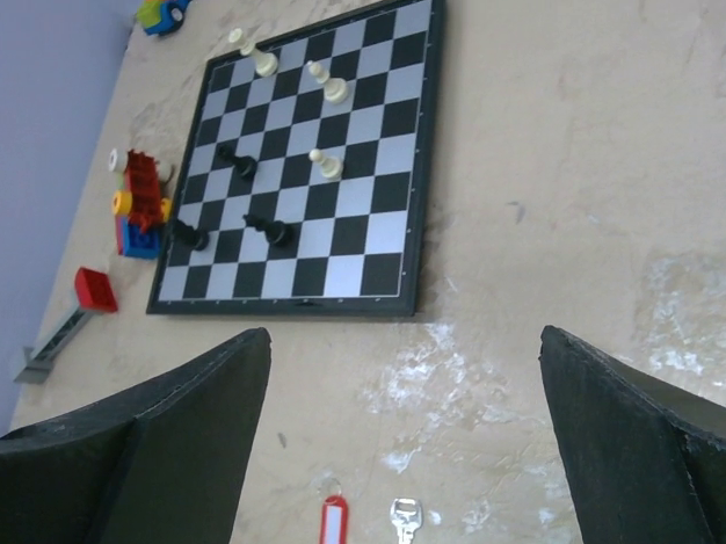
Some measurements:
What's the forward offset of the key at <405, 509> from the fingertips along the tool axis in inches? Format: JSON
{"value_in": 1.8}
